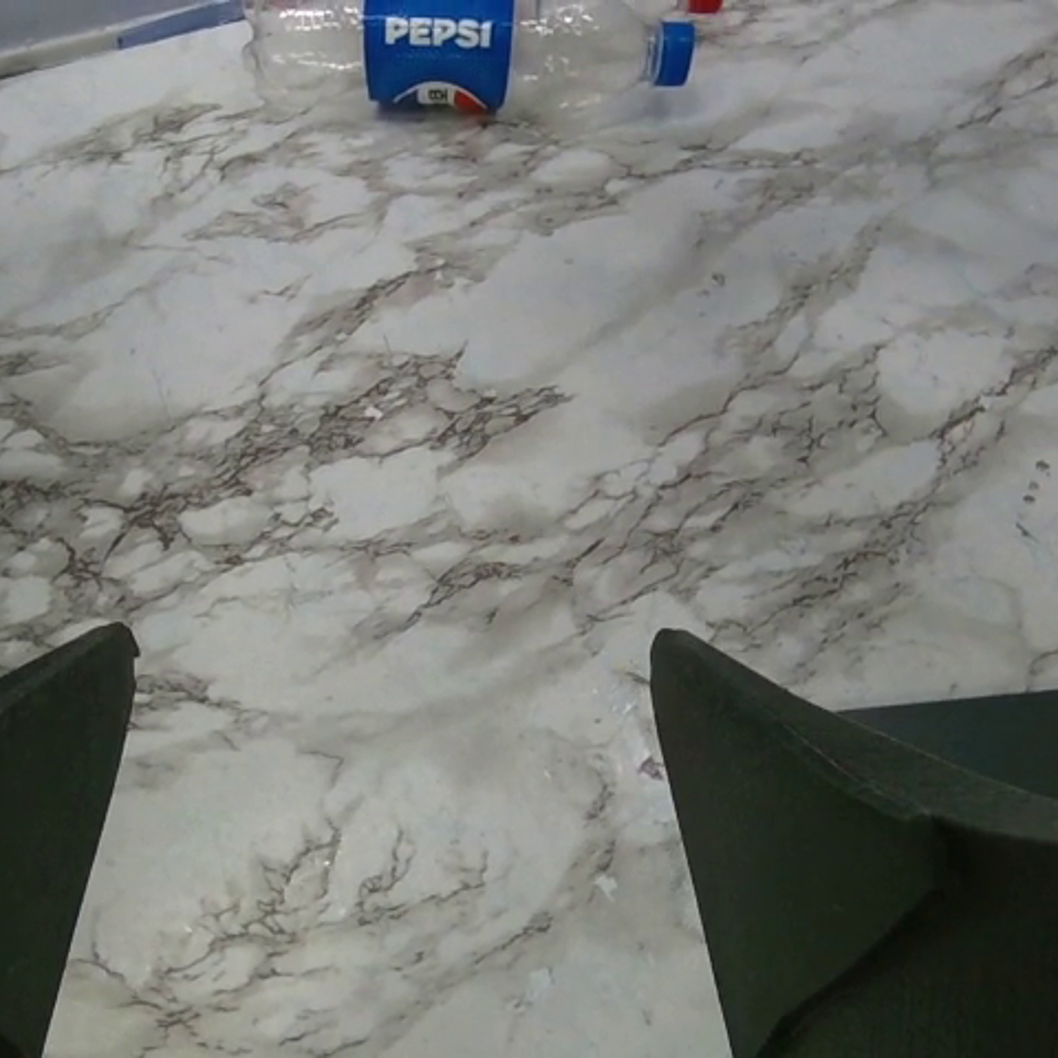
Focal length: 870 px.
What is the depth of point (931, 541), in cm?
36.3
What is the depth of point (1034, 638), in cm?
34.3
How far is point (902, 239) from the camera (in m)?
0.434
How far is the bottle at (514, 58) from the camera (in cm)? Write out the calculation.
Real size ≈ 24.4 cm
Opposite edges: (247, 58), (691, 58)
Size in the image = 691 - 247 = 444 px
Depth = focal length * real size / size in the image = 870 * 24.4 / 444 = 47.8 cm
